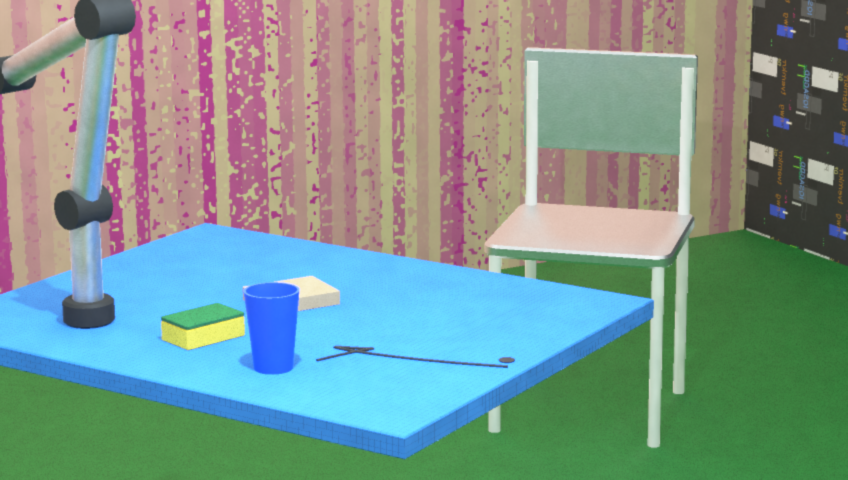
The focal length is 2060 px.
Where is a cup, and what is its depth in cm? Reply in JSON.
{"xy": [272, 325], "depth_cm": 268.9}
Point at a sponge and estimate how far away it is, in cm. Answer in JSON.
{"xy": [202, 326], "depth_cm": 282.0}
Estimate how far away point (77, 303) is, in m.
2.908
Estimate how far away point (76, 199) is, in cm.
285.9
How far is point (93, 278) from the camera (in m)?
2.906
